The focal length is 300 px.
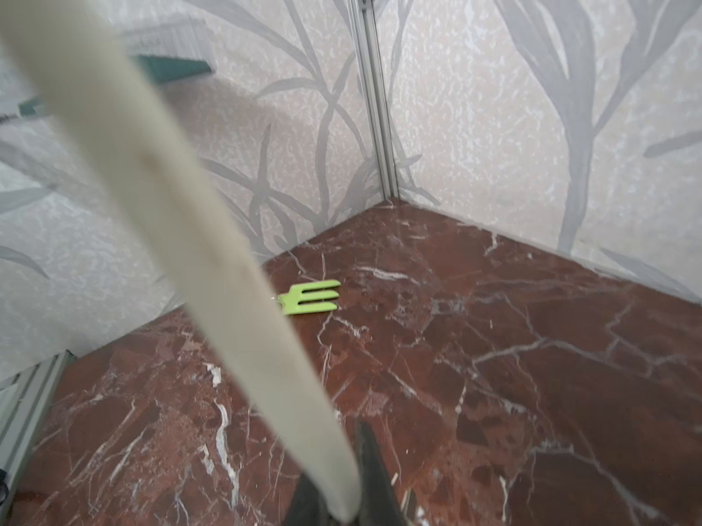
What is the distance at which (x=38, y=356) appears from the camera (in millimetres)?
501

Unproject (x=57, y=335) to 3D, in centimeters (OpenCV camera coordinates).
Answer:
(-52.3, 12.1, 50.5)

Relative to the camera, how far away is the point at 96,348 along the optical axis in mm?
541

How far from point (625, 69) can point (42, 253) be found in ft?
2.670

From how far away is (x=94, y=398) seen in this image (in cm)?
40.7

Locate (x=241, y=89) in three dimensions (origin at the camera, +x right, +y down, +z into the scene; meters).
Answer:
(-0.196, -0.288, 0.520)

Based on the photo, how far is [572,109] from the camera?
0.368 m

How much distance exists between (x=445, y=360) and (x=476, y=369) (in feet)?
0.104

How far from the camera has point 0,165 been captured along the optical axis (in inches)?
15.89

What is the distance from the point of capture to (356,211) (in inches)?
28.54

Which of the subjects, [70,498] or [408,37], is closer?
[70,498]

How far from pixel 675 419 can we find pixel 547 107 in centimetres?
33.6

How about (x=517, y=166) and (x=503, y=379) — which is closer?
(x=503, y=379)

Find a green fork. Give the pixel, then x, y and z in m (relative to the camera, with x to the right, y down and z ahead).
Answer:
[309,299], at (-0.066, 0.053, 0.462)

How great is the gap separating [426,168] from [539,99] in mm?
242

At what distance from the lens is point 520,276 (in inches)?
15.87

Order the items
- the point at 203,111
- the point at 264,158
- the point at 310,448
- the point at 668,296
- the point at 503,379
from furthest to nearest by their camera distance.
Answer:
the point at 264,158
the point at 203,111
the point at 668,296
the point at 503,379
the point at 310,448

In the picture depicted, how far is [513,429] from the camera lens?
26.1 cm
